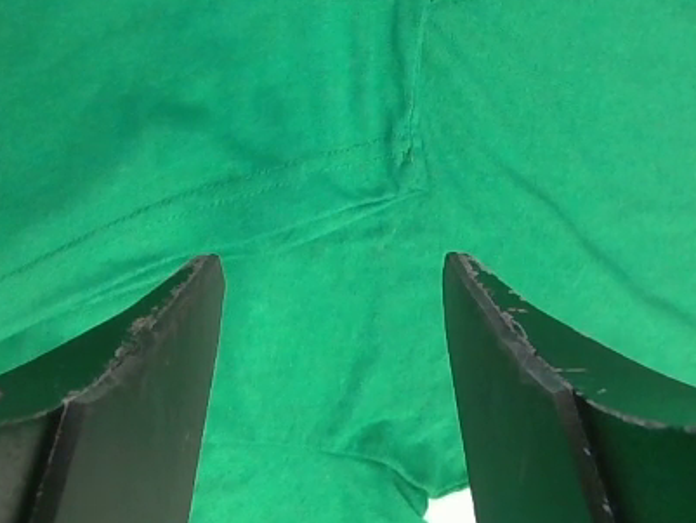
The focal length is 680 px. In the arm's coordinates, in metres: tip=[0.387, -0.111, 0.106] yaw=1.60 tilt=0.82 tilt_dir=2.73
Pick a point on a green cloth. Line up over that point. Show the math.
Green cloth: at (325, 28)
Going straight down, the gripper lands at: (224, 206)
Gap right in the picture ≈ 0.038 m
Gap up in the picture ≈ 0.059 m
Picture right, in the arm's axes = (cos(yaw), sin(yaw)) = (cos(1.60), sin(1.60)) = (-0.029, 1.000)
Picture up, in the arm's axes = (-sin(yaw), cos(yaw)) = (-1.000, -0.029)
Move = gap right × picture right + gap up × picture up = 0.038 × (-0.029, 1.000) + 0.059 × (-1.000, -0.029) = (-0.060, 0.036) m
New position = tip + move = (0.387, -0.111) + (-0.060, 0.036) = (0.327, -0.075) m
Distance to move = √((-0.060)² + 0.036²) = 0.070 m
Lined up before moving (within 0.02 m)? 0.070 ≥ 0.02, so no
